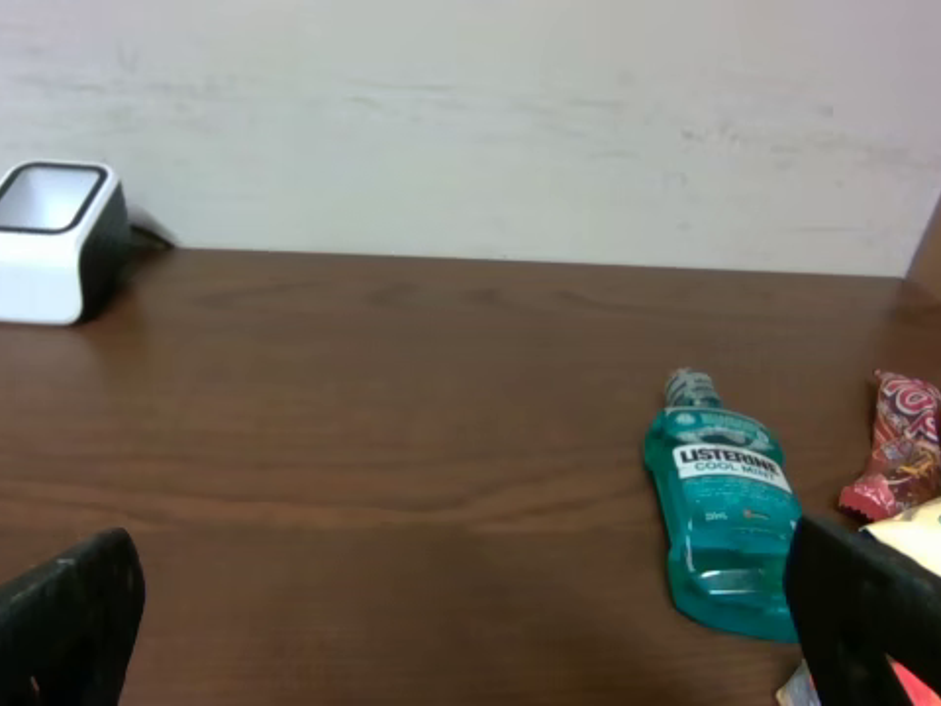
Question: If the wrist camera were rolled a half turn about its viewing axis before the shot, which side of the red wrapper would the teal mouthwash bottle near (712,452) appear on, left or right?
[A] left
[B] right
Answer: [B] right

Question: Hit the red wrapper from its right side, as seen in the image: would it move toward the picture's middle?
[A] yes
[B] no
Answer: [A] yes

